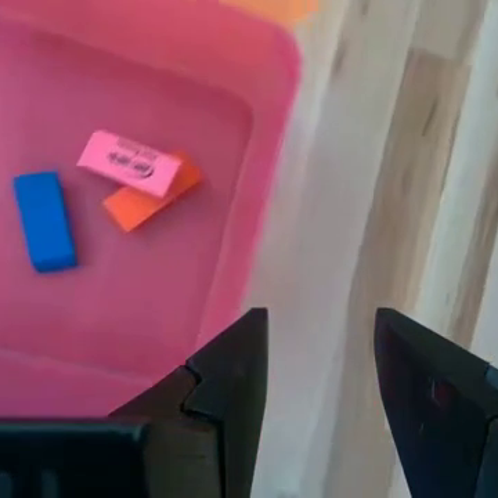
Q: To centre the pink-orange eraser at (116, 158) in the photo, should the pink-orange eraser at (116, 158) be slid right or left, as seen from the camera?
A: right
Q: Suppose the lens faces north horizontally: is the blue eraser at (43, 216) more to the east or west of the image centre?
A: west
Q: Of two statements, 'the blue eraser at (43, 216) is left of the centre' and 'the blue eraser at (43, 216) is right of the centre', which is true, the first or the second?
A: the first
